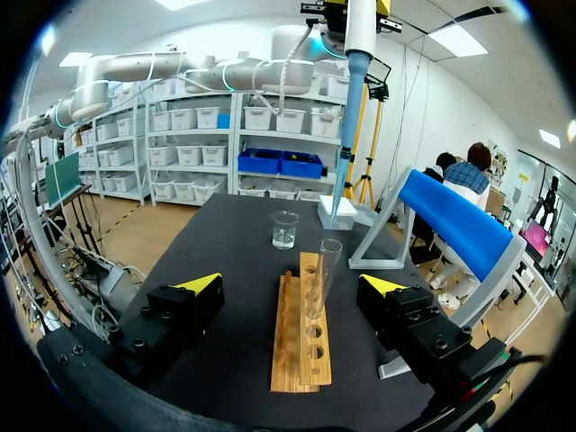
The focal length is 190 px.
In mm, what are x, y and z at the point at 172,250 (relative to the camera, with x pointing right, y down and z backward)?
(-308, 102, -413)

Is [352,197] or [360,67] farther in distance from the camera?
[352,197]

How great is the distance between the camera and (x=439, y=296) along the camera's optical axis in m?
1.144

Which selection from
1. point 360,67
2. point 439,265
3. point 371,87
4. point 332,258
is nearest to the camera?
point 360,67

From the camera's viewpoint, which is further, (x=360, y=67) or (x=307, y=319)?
(x=307, y=319)

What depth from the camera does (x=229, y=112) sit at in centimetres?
195.7

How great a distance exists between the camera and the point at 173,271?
355 millimetres

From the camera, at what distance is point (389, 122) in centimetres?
211.0

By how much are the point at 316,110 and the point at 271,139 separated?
83.7 centimetres

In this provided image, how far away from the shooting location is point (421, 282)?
39.1 cm

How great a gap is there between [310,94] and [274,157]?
797 mm

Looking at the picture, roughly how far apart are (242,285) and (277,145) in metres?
2.197

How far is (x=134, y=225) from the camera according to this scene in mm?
1618

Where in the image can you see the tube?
[326,265]

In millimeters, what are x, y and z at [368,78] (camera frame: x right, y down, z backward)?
(695, -1200, -1316)

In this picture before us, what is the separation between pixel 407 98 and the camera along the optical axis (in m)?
1.922

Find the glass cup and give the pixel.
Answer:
(285, 229)

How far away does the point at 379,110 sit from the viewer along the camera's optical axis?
1686 mm

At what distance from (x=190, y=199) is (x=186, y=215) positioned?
0.654 feet

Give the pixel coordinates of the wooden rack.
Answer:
(301, 342)
